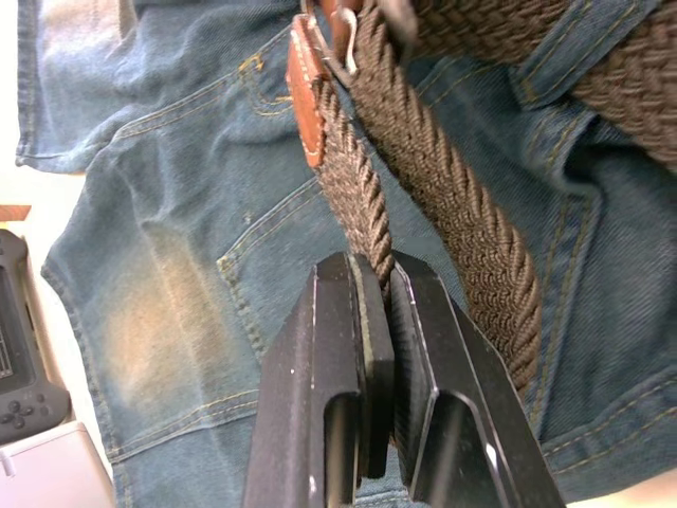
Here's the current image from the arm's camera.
Operator: Find the real distance, not the image one, between the braided belt located at (444,201) and the buckle located at (340,42). Answer in centimetres. Roughly is fine. Return JSON.
Robot: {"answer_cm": 5}
Operator: What's the z-distance of the buckle located at (340,42) from the camera (centimetres)? Roughly is fine. Return JSON.
Robot: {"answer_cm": 10}
Operator: Estimate how far from the lens the braided belt located at (444,201) is. Answer in centimetres. Roughly is fine. Return JSON.
Robot: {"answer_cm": 9}
Operator: distance from camera to the spot at pixel (409,138) (centimetres)? Roughly is fine. Return JSON.
Robot: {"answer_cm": 9}
